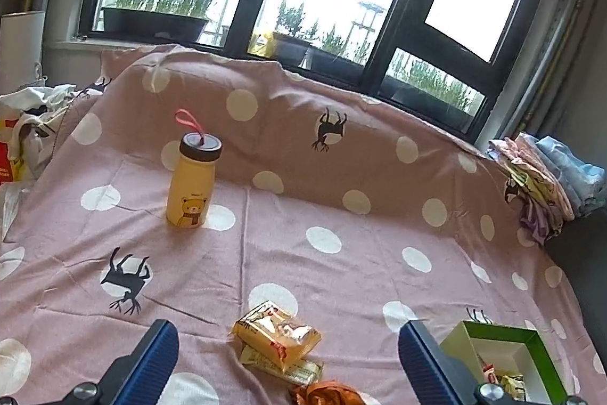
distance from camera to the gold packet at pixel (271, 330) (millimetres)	358
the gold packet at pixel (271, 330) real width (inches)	3.2
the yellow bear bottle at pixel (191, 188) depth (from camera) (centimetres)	46.1
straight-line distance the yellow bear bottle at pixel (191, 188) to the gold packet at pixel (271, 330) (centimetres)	24.0
